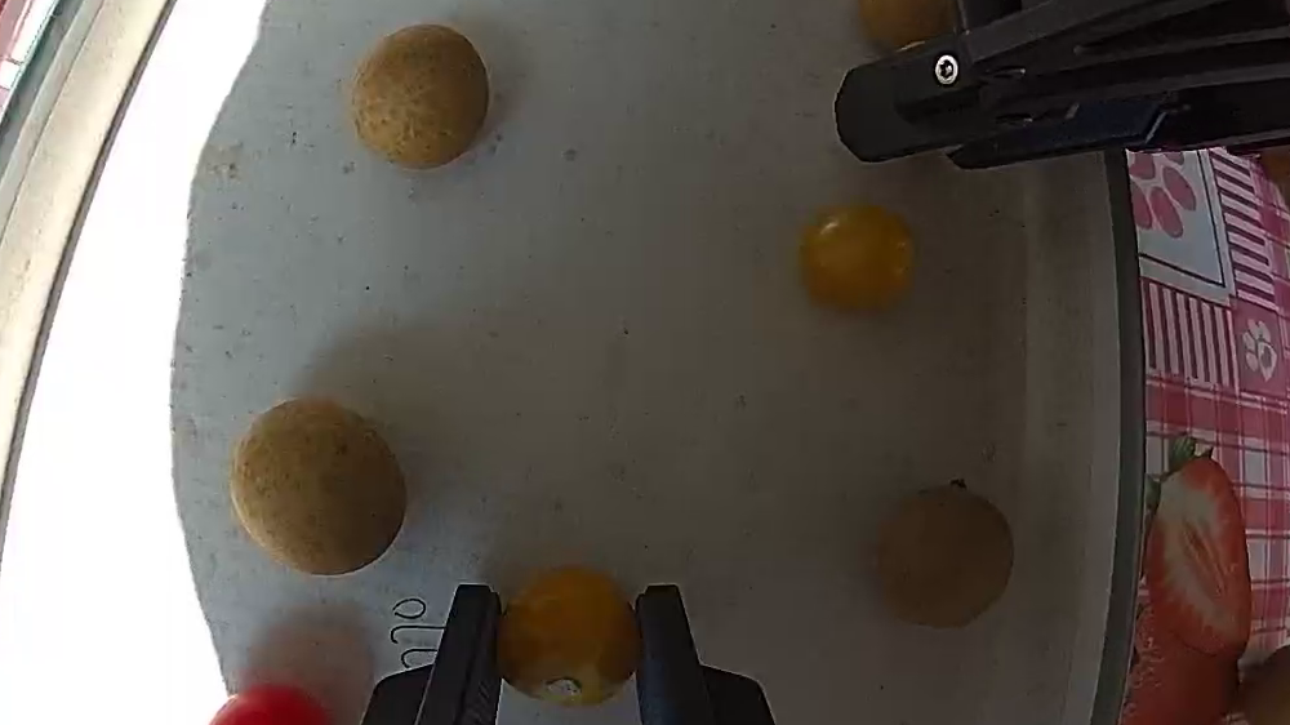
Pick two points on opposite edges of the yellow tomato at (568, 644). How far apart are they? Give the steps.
Real size ≈ 2.2 cm
Opposite edges: (568, 566), (568, 706)
Apparent size = 706 - 566 = 140 px
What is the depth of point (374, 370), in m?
0.14
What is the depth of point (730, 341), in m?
0.14
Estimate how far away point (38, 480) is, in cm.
12.3
